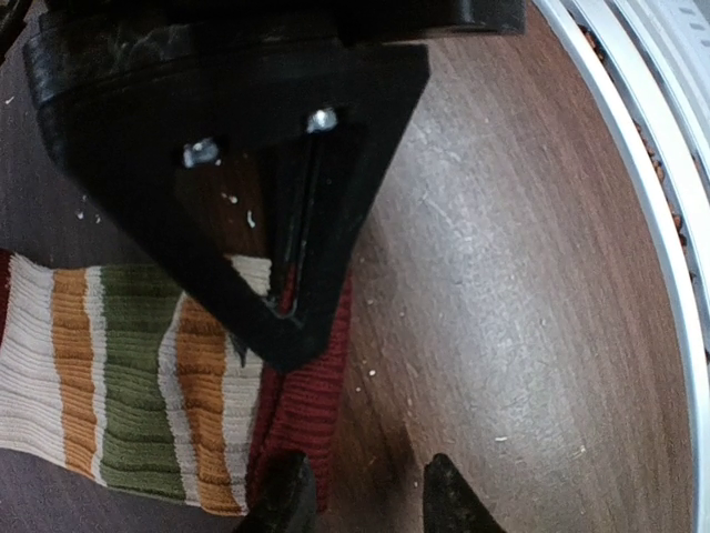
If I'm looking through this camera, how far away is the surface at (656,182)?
0.11 metres

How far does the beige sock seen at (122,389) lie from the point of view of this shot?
0.10 metres

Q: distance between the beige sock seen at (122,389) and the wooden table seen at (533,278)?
0.14 metres

